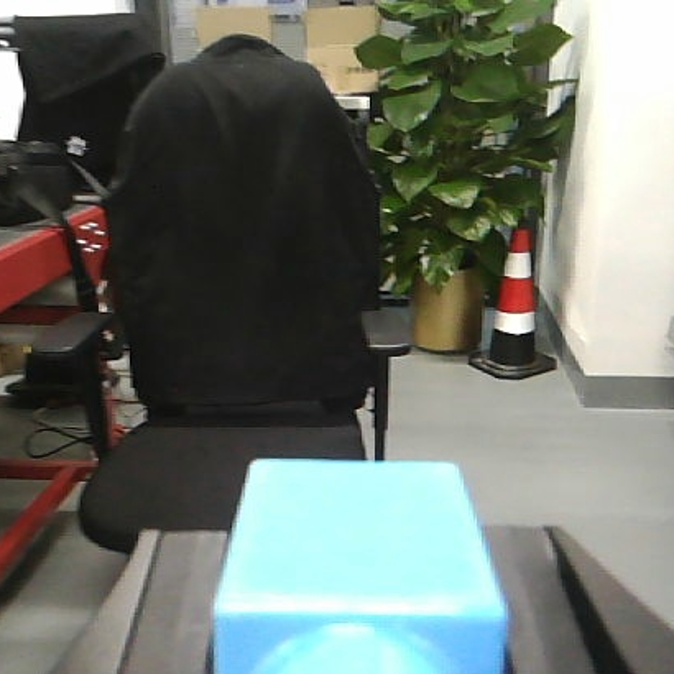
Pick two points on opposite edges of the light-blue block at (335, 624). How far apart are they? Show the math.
Physical size: about 2.9 cm
Endpoints: (214, 624), (505, 624)
Size in the image = 505 - 214 = 291 px
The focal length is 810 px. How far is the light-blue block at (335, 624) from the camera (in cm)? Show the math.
Distance = focal length * physical size / size in the image = 810 * 2.9 / 291 = 8.1 cm
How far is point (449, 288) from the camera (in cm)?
296.3
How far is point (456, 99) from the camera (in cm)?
270.5
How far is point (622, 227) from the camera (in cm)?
238.0
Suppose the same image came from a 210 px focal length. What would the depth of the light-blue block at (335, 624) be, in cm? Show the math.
Distance = focal length * physical size / size in the image = 210 * 2.9 / 291 = 2.1 cm
